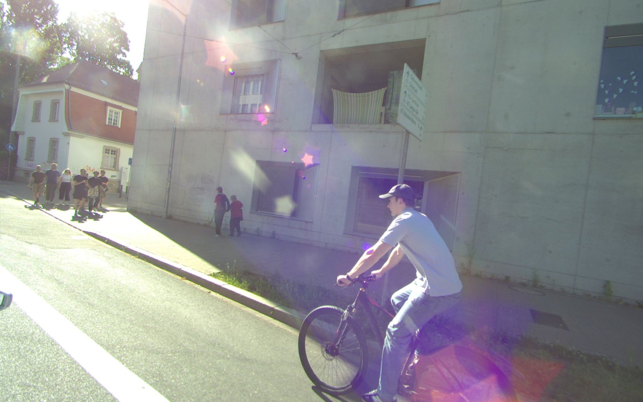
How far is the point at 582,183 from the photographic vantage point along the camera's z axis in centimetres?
782

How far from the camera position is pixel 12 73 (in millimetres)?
37799

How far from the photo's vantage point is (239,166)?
1278cm

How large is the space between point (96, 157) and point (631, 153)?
3309 centimetres

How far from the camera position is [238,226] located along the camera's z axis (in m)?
11.4

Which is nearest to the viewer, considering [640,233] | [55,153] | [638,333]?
[638,333]

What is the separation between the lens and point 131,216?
14244 mm

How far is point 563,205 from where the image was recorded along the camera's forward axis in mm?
8003

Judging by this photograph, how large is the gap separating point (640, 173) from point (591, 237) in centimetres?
166

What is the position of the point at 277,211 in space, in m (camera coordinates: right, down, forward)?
(-1.70, 0.07, 12.23)

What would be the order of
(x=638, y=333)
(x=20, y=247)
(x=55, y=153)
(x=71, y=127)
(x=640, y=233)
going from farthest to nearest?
(x=55, y=153), (x=71, y=127), (x=640, y=233), (x=20, y=247), (x=638, y=333)

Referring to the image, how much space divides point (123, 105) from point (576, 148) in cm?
3320

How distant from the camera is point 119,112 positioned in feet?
95.6

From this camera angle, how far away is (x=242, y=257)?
804 cm

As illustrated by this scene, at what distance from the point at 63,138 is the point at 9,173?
27.2ft

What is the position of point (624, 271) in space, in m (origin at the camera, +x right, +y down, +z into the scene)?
(6.78, 1.32, 7.44)

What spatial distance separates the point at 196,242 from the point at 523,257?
877 centimetres

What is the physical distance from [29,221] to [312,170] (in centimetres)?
920

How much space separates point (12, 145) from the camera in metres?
29.2

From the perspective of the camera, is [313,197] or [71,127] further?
[71,127]

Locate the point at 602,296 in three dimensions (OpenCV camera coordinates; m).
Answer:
(6.41, 1.92, 7.58)

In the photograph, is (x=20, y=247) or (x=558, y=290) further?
(x=558, y=290)

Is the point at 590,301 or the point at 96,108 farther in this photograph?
the point at 96,108
